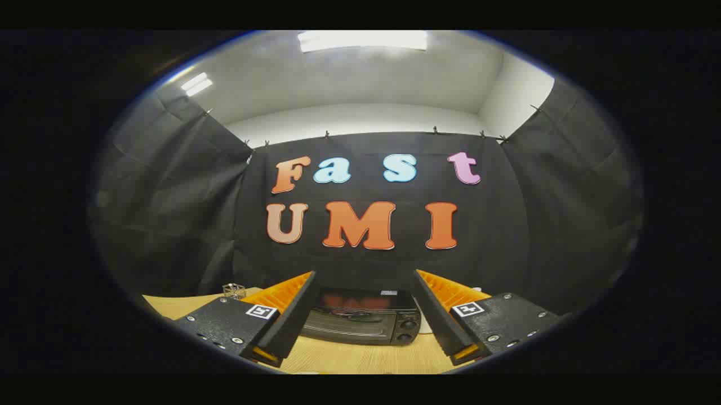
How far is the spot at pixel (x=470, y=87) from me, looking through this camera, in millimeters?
Roughly 1615 millimeters from the viewpoint.
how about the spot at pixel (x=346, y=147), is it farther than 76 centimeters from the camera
Yes
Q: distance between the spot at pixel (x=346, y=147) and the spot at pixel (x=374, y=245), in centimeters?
They're about 70.7 centimeters apart.
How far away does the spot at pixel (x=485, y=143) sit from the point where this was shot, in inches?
38.8 inches from the camera.
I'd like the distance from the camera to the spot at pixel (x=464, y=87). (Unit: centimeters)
Estimated at 163.8 centimeters.
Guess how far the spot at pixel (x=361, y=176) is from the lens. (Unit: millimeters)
The camera is 1022 millimeters from the spot at pixel (x=361, y=176).
